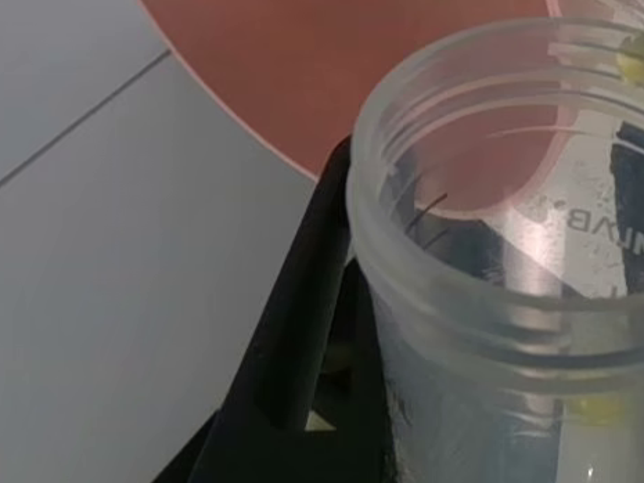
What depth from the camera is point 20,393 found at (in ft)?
1.625

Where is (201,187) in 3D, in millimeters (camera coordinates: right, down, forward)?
(-67, -32, 529)

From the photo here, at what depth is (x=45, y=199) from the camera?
0.421 metres

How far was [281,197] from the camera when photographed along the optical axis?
62.3cm

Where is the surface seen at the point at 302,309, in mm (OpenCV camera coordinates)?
(-2, 7, 95)

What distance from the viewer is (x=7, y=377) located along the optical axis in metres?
0.477

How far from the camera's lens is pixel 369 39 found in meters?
0.276

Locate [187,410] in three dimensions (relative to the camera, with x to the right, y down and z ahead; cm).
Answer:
(-10.0, 12.9, 71.8)

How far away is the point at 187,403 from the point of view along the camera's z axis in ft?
2.328

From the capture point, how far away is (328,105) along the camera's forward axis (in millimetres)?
272

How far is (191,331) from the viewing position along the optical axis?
63.0 cm

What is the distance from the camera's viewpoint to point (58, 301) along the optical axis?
0.476 metres

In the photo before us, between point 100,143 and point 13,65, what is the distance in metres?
0.077
